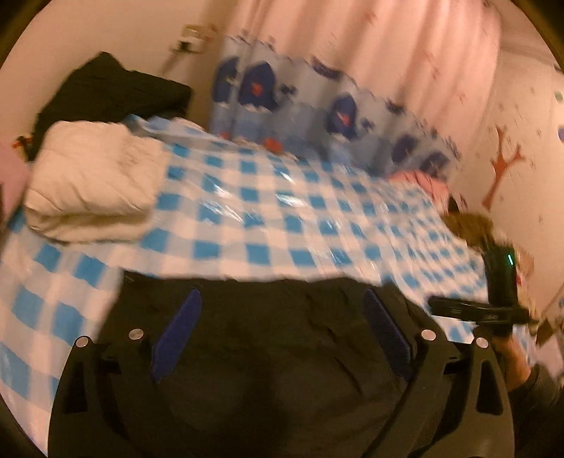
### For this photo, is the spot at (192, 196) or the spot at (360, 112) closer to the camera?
the spot at (192, 196)

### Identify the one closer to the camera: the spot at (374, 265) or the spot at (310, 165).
the spot at (374, 265)

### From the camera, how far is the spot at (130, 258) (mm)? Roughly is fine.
approx. 335 mm

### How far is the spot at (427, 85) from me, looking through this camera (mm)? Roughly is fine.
approx. 778 mm

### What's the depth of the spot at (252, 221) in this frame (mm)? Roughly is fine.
approx. 546 mm

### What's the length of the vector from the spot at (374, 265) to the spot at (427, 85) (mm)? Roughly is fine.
approx. 1061 mm

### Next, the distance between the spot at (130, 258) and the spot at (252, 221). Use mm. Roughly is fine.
approx. 304 mm

